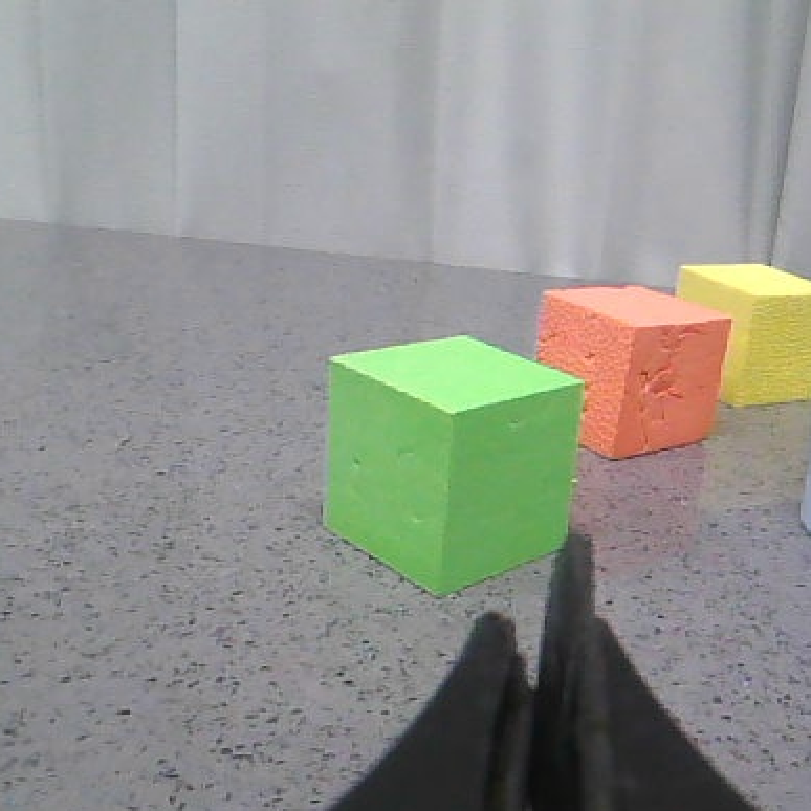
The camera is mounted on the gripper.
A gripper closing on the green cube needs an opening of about 8 centimeters.
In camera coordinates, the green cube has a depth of 30 centimeters.
